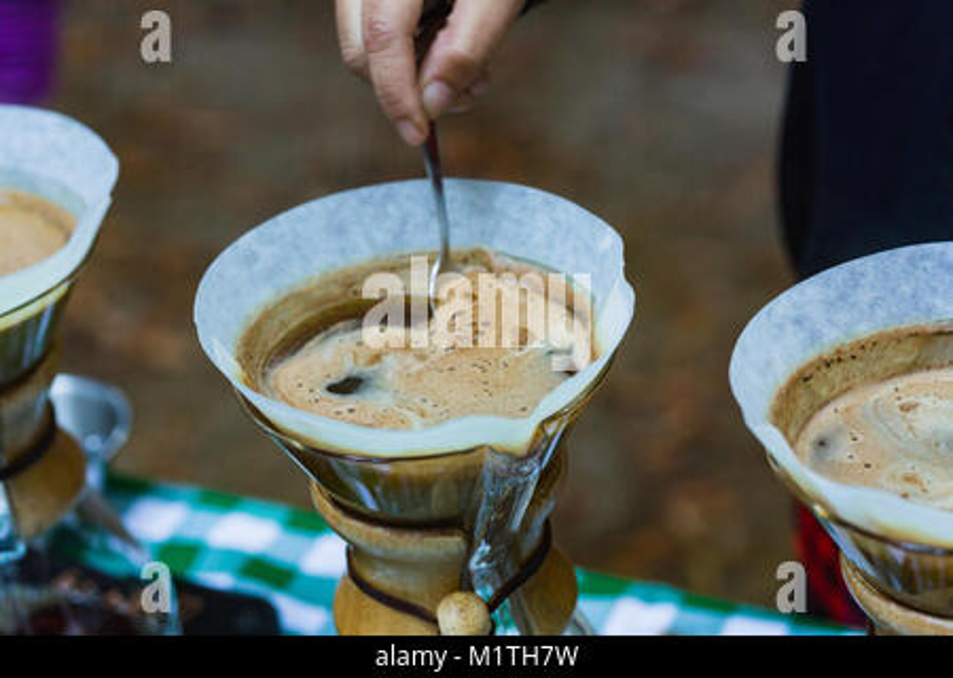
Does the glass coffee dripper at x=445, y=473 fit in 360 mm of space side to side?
yes

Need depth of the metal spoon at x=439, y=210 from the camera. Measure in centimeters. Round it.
That's 64 cm.

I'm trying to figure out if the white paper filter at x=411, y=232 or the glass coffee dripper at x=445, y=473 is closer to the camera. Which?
The closer one is the glass coffee dripper.

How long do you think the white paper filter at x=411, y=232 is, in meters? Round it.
I'd guess 0.15 m.

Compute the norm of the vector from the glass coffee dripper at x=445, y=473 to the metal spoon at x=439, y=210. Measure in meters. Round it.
roughly 0.13 m

